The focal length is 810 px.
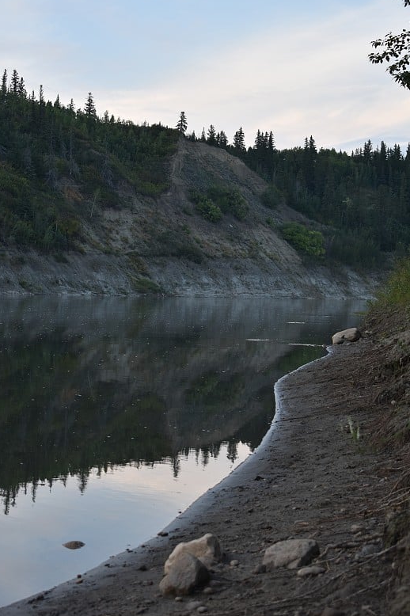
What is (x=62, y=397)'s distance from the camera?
18.5 meters

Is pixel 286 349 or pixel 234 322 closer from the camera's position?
pixel 286 349

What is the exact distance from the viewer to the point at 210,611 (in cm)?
607

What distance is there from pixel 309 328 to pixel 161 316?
1034 centimetres

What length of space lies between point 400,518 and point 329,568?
0.69m

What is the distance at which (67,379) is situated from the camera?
69.4ft

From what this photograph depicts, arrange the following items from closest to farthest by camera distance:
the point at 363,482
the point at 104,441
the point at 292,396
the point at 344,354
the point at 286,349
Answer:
the point at 363,482 → the point at 104,441 → the point at 292,396 → the point at 344,354 → the point at 286,349

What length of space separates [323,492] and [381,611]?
4.29 metres

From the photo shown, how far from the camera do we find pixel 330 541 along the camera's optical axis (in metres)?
7.17

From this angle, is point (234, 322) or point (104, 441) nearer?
point (104, 441)

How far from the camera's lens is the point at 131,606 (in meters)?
6.45

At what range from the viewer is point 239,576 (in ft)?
22.3

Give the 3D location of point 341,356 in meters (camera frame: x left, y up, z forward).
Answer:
(-4.10, -1.46, 24.25)

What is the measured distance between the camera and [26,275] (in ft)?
234

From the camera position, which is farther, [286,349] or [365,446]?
[286,349]

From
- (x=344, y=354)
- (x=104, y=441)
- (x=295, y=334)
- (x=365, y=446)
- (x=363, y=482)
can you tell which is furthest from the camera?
(x=295, y=334)

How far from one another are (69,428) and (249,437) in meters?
3.36

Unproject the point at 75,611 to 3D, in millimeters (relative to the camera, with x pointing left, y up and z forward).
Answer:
(1049, -2459, 6541)

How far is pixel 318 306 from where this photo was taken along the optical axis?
7846 cm

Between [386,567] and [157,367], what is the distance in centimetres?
1882

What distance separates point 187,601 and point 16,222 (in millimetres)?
73808

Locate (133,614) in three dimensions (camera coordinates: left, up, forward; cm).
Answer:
(56, -238, 628)

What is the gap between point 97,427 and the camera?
1521 cm
